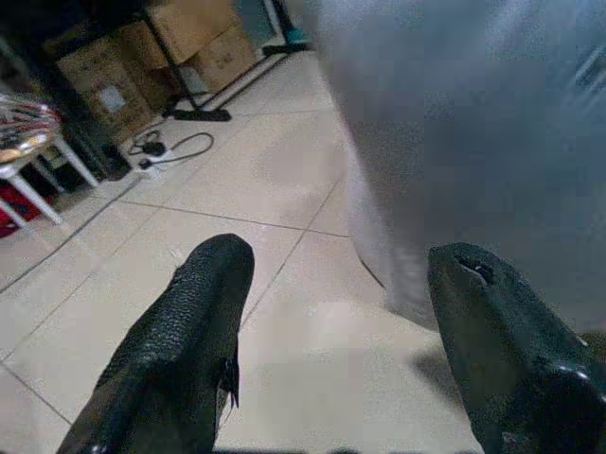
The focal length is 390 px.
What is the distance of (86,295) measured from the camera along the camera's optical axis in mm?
1024

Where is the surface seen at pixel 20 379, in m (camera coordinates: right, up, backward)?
(-0.661, -0.354, -0.880)

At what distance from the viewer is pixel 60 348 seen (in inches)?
35.88

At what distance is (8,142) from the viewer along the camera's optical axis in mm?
1221

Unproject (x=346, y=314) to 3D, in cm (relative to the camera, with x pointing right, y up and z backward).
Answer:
(7.1, -17.0, -73.9)

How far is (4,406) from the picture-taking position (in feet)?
2.763

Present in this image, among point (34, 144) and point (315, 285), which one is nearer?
point (315, 285)

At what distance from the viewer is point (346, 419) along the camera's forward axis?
23.80 inches

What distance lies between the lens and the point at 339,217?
3.077 ft

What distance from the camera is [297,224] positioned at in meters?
0.963

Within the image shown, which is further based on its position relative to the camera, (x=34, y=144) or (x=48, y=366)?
(x=34, y=144)

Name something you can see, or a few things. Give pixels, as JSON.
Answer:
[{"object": "pillow", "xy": [473, 141]}]

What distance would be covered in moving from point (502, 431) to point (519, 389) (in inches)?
0.41

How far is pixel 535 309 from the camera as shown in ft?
0.219

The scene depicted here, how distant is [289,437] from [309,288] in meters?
0.290

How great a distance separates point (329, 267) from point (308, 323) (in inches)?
5.45

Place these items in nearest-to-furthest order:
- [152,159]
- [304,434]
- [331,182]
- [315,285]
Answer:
[304,434] → [315,285] → [331,182] → [152,159]

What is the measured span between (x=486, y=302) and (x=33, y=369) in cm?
110.6
